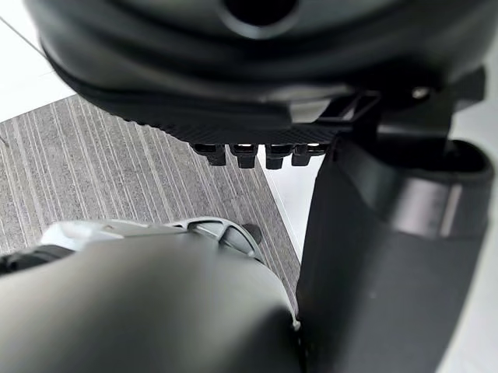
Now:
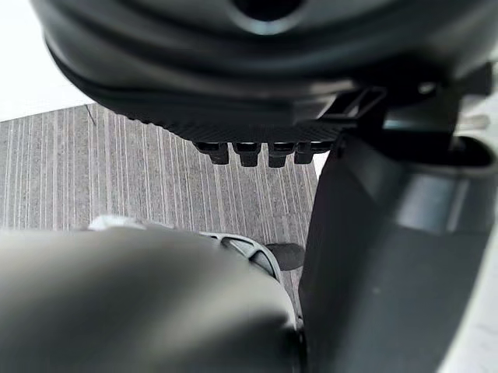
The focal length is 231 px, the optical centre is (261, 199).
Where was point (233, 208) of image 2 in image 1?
[179, 203]
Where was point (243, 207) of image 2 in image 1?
[190, 199]
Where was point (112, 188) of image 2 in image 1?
[41, 210]
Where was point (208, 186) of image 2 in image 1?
[147, 186]
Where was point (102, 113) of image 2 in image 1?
[12, 131]
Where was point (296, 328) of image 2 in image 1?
on the gripper
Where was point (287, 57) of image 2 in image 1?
moved
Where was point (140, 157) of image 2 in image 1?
[65, 170]
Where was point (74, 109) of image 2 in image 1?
out of view
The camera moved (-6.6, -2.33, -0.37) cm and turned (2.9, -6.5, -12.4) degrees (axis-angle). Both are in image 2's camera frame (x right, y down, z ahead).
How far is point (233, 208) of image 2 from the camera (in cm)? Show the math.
Same point in image 1: (179, 203)
Lens distortion: small
With the camera's turn undone = (179, 203) rotated by (-2.9, 6.5, 12.4) degrees = (207, 200)
Parallax in x = 207 - 233 = -26 px
Pixels from centre = 207 - 261 = -54 px
Depth = (focal length * move right - pixels from centre * move ahead) / parallax = (231 * (-6.6) - (-54) * (-0.37)) / (-26) = (-1524.6 - 19.98) / (-26) = -1544.58 / (-26) = 59.4 cm
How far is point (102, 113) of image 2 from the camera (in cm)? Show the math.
Same point in image 1: (12, 131)
Lens distortion: too large to triangulate
Depth by eye ~ 68.0 cm
